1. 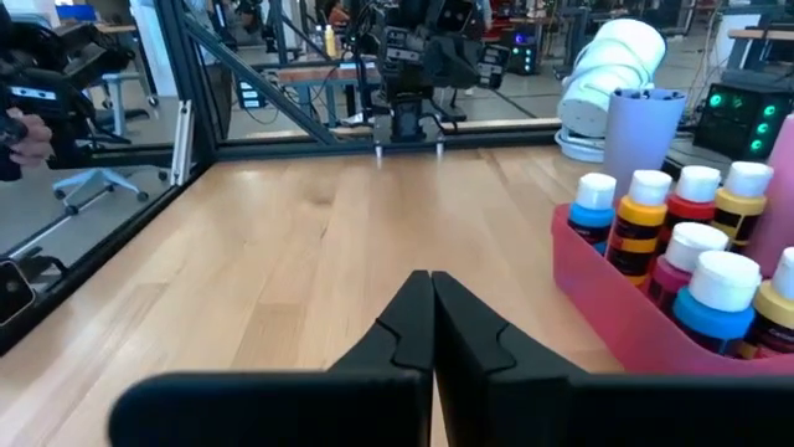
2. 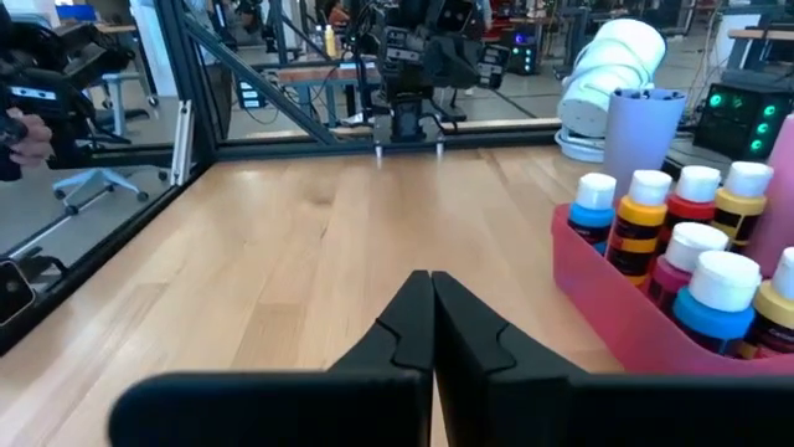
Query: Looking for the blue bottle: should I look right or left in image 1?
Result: right
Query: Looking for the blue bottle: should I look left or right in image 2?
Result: right
